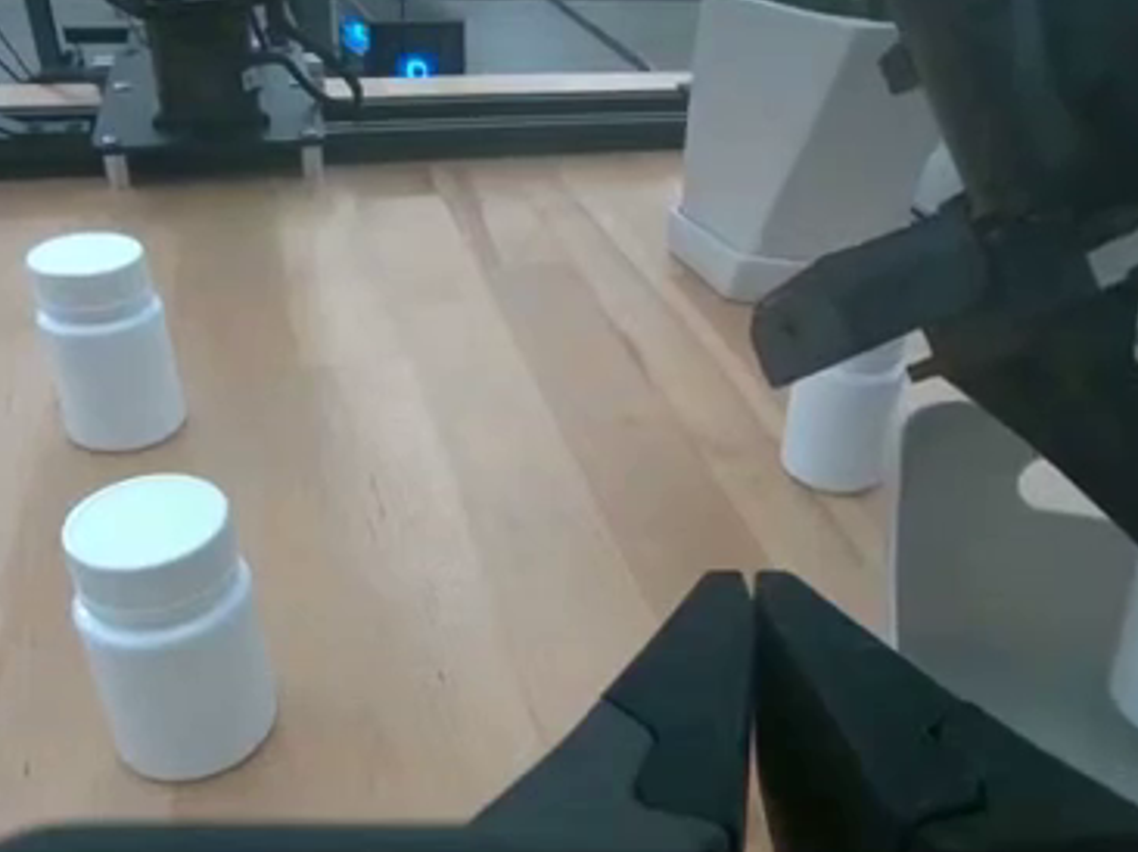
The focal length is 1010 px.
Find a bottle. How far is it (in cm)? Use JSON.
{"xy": [97, 318], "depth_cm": 34.0}
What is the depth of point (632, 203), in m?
0.608
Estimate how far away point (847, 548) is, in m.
0.356
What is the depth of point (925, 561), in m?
0.306
